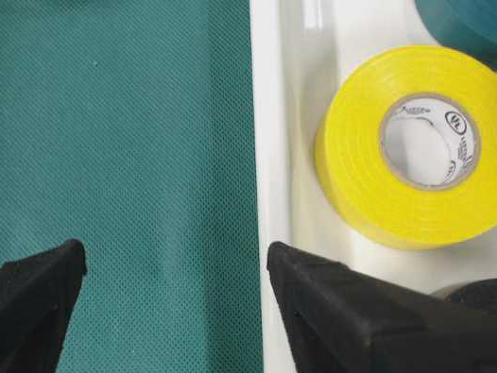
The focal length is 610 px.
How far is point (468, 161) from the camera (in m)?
0.220
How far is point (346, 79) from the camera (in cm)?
22.2
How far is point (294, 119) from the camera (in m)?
0.235
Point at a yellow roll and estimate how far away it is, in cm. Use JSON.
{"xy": [399, 212], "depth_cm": 21.2}
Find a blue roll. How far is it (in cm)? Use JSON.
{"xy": [464, 25], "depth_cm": 22.6}
